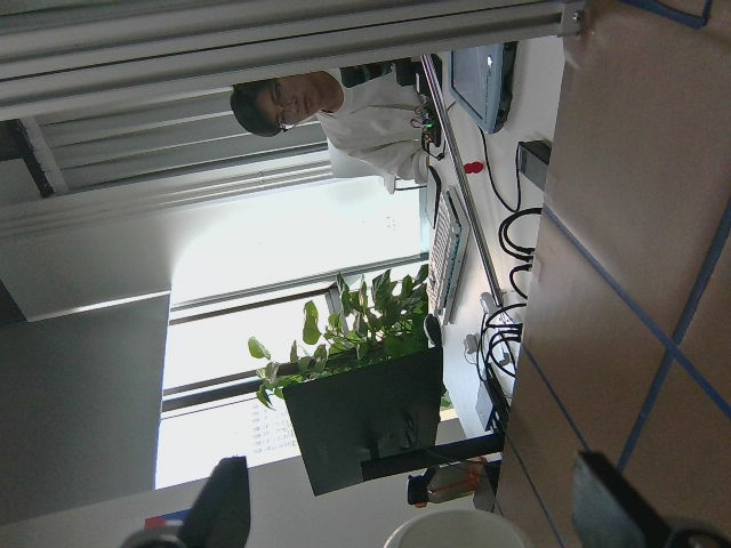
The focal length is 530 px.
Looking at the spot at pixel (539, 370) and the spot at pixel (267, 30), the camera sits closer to the spot at pixel (267, 30).
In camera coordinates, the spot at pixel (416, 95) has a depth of 154 cm.
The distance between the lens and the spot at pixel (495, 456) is 119 cm.
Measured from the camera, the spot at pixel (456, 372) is 150 cm away.
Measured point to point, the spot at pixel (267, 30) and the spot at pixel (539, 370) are 56 cm apart.
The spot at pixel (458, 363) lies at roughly 146 cm from the camera.
